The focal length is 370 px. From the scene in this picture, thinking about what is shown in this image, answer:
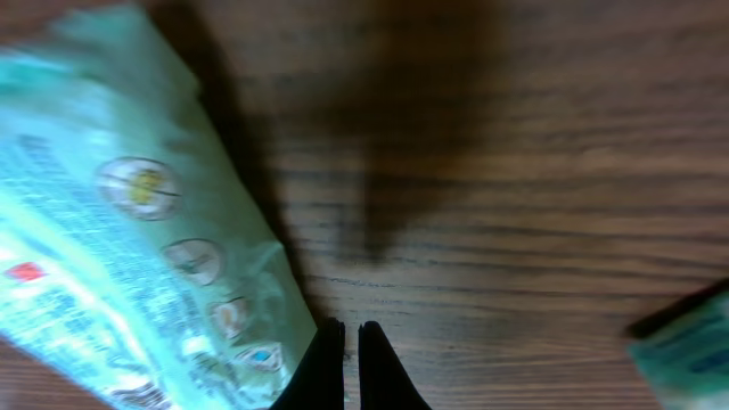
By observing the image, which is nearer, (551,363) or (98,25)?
(98,25)

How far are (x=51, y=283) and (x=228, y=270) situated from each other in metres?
0.043

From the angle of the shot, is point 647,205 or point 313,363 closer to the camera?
point 313,363

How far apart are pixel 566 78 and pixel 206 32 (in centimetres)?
7.8

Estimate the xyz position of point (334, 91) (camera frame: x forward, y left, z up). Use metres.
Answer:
(0.084, 0.006, 0.025)

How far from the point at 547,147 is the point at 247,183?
75mm

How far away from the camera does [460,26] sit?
0.075 meters

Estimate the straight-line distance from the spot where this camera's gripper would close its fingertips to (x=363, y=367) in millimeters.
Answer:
28

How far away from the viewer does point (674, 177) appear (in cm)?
8.8

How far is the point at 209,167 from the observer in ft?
0.268

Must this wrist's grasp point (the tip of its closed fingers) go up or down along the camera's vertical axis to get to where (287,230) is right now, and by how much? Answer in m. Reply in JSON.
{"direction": "up", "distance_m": 0.027}

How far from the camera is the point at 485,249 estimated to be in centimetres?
10.3

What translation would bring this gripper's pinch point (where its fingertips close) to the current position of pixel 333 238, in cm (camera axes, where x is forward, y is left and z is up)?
(1.0, 0.8, 2.5)

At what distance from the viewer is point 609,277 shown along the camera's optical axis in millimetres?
105

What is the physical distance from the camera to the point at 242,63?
0.082 m

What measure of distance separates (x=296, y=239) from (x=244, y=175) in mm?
23

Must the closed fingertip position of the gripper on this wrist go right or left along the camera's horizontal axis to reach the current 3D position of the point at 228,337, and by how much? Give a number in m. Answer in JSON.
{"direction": "left", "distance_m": 0.034}

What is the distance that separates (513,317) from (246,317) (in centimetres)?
8.0

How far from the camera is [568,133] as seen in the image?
0.278 ft

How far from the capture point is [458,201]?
96 mm

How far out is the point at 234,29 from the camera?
0.078 metres

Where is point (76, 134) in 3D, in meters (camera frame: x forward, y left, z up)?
(0.068, 0.053, 0.013)

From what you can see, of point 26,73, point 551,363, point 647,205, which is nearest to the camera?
point 26,73

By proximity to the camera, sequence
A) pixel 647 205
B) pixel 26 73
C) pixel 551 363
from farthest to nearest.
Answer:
pixel 551 363, pixel 647 205, pixel 26 73

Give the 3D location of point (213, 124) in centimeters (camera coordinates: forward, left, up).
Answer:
(9.0, 3.6, 1.9)

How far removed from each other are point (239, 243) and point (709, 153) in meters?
0.112
